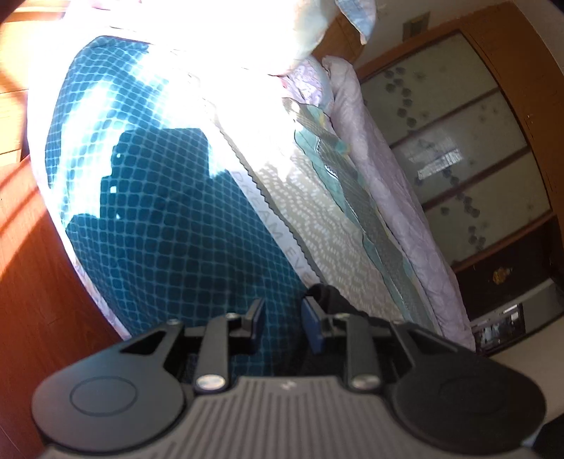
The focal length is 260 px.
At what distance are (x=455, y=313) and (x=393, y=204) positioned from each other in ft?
2.27

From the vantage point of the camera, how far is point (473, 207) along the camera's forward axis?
194.8 cm

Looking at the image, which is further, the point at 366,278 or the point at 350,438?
the point at 366,278

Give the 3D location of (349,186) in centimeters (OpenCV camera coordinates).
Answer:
(16.8, -15.7, 71.7)

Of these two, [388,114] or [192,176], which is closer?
[192,176]

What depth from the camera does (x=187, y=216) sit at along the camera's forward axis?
207mm

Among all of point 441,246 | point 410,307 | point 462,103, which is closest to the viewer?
point 410,307

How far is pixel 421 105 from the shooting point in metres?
1.87

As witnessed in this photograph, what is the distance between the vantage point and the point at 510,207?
1.77 meters

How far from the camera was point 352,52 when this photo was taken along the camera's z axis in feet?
4.54

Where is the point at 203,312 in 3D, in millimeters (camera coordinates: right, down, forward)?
(-68, 55, 194)

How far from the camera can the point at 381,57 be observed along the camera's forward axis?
179.3cm

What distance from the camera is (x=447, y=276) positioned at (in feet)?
3.93

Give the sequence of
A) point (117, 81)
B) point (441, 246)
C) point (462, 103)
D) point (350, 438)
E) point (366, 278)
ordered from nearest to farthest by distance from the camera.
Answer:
point (350, 438) → point (117, 81) → point (366, 278) → point (462, 103) → point (441, 246)

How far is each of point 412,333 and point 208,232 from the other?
18.1 cm

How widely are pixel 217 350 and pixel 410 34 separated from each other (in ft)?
8.30

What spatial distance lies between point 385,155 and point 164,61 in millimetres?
1375

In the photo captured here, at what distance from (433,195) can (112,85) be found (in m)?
2.42

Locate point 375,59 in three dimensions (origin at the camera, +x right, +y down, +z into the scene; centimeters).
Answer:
(76.8, -161.9, 182.3)

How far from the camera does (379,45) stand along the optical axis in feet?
5.18

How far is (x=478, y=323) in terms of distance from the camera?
8.045 ft

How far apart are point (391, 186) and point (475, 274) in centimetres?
192.5
